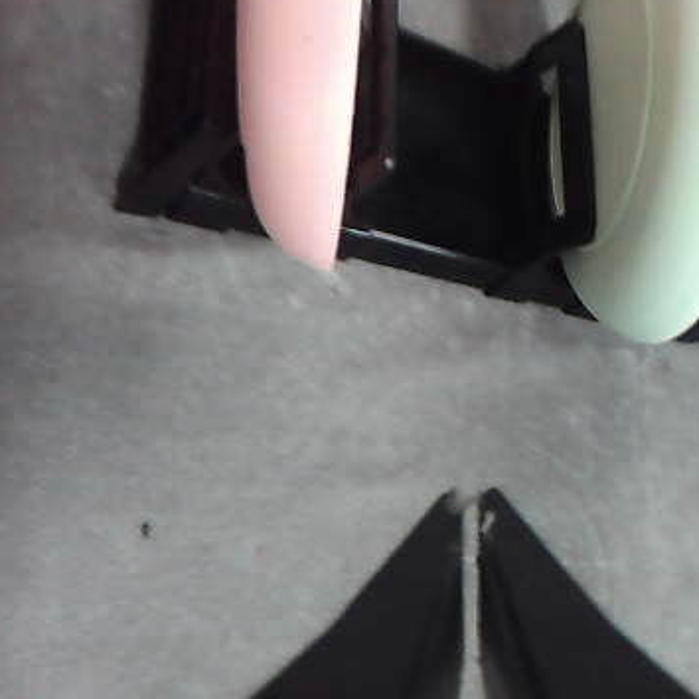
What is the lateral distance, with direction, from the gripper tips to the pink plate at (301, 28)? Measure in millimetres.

42 mm to the left

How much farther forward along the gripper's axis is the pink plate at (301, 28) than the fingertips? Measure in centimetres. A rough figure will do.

12 cm

